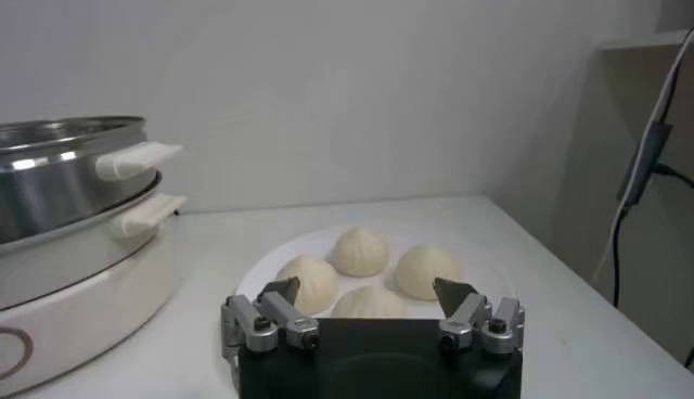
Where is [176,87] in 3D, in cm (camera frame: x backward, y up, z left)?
(-65.4, 21.3, 32.0)

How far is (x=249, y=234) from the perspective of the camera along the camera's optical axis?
0.620 m

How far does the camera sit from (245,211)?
721 mm

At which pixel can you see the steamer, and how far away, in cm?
(75, 174), 31.3 cm

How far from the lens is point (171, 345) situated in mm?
374

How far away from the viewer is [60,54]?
2.081 ft

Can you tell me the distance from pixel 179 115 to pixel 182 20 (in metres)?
0.164

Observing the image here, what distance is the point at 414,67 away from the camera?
0.645 metres

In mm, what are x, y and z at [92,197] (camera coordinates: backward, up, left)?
(-328, 5, 238)

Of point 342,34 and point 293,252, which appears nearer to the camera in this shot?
point 293,252

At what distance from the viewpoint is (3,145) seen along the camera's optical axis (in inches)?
18.03

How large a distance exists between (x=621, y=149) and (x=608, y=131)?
0.050 metres

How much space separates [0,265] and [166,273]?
0.162m

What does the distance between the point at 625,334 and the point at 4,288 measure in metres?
0.562

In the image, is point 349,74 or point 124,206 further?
point 349,74

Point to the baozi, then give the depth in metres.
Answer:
[360,252], 0.466 metres

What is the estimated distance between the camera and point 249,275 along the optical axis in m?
0.437

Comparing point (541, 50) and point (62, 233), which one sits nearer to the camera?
point (62, 233)

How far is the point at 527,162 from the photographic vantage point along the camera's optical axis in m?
0.717
